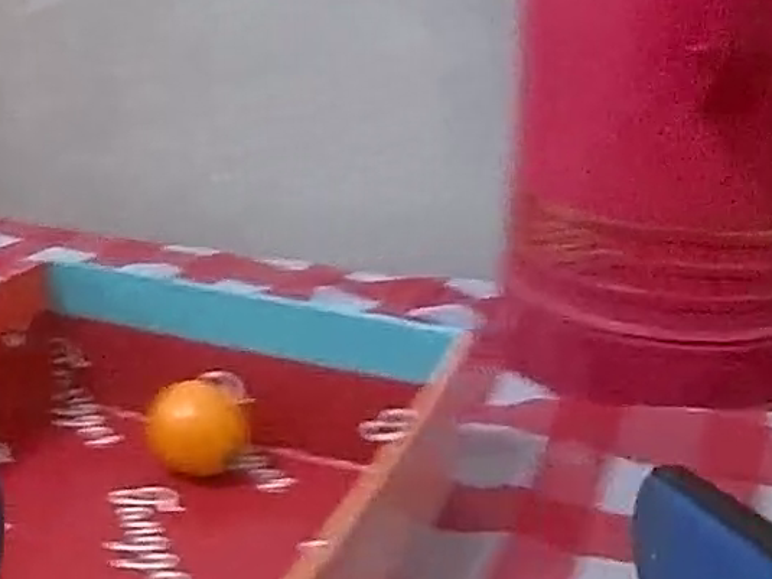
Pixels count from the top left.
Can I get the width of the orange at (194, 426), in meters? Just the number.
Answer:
0.034
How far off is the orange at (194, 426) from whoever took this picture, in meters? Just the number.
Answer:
0.350
